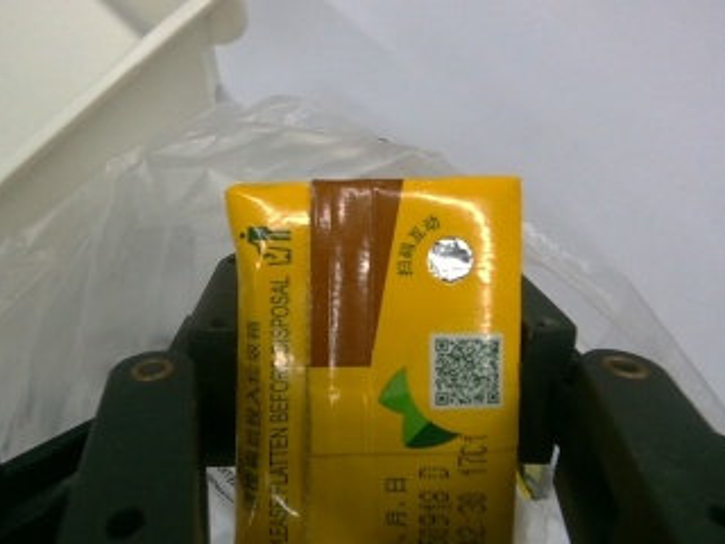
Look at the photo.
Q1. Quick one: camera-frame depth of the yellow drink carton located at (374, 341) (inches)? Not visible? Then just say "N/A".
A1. 2.9

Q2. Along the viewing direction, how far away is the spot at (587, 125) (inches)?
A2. 8.9

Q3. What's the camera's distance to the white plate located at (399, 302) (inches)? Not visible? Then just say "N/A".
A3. N/A

